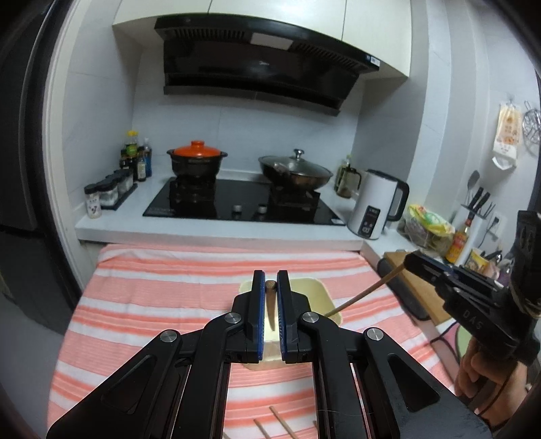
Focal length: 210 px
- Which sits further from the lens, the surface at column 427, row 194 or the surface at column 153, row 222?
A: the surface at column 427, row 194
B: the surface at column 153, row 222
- A
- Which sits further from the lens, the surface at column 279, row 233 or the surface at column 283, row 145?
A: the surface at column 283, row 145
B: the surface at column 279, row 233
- A
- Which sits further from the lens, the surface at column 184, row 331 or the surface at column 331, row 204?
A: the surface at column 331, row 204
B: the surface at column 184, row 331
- A
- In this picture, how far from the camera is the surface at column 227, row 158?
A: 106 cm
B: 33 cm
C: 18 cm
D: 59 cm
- A
